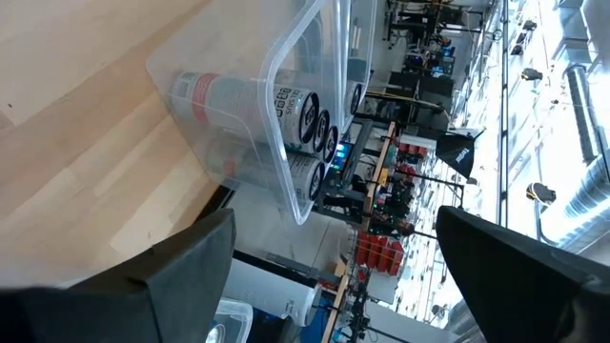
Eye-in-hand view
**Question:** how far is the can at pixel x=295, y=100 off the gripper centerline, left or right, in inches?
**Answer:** 0.6 inches left

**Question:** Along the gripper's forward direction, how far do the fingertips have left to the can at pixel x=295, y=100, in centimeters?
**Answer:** 20.3 centimeters

